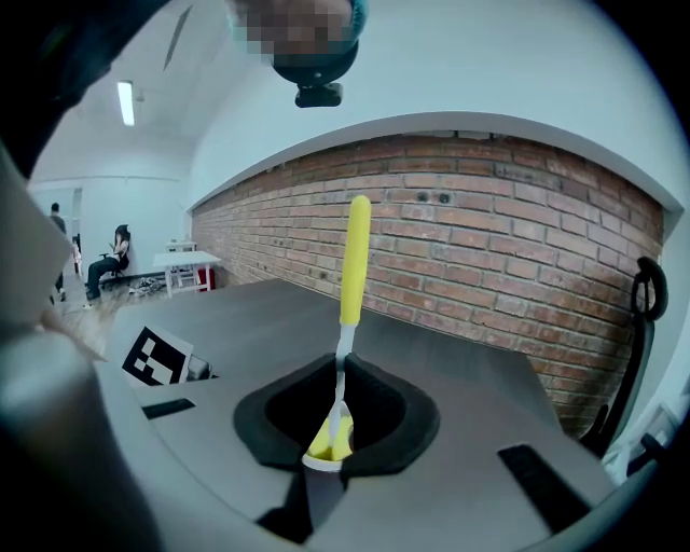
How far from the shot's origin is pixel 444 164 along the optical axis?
1.399 feet

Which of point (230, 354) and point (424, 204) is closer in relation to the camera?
point (230, 354)

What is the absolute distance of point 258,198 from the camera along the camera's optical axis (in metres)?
0.987

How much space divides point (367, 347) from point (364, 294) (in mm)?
263

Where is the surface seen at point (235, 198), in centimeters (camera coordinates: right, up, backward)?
(-96.7, 65.3, -119.5)

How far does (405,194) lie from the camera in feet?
1.682

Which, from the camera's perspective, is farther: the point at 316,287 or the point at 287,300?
the point at 316,287

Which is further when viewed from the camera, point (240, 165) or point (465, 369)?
point (240, 165)

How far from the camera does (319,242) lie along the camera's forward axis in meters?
0.738

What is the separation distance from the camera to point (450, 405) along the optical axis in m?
0.226

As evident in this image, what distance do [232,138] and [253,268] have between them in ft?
3.674

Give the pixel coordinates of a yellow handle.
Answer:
[354, 261]

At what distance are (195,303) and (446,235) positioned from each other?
3.055 feet

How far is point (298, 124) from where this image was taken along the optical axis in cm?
55.6

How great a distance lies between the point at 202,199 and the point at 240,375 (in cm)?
235.1

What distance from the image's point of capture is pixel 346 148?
600 millimetres

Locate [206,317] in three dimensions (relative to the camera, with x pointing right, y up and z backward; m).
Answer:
(-0.456, -0.145, -0.427)

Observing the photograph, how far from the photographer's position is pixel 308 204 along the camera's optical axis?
0.748m
